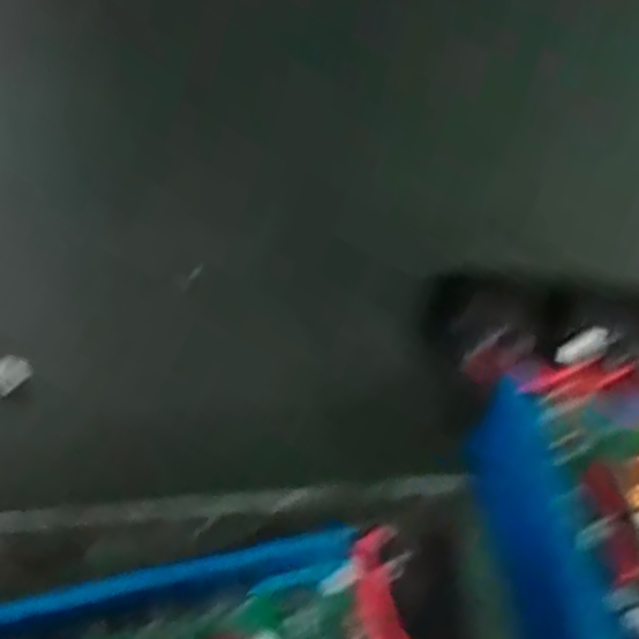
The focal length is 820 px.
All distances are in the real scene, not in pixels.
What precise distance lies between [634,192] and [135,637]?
1.311ft

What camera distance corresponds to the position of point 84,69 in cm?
132.5

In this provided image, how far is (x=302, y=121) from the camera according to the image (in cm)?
54.3

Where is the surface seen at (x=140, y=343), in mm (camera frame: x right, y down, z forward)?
(-110, 17, 515)

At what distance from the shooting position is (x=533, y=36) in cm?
49.7

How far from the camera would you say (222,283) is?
540mm

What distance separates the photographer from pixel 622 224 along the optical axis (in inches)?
20.94

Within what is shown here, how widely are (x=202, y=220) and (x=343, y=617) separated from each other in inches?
10.41

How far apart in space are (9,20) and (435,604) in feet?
3.601

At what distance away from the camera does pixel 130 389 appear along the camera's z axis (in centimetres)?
51.6

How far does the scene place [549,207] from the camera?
525 mm

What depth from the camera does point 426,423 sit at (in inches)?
19.68

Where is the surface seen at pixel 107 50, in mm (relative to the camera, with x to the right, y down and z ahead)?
(-318, -396, 1340)

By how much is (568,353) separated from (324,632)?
19.0 centimetres

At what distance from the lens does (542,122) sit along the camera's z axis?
511 millimetres

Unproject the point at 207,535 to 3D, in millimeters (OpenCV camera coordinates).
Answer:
(-58, 112, 411)
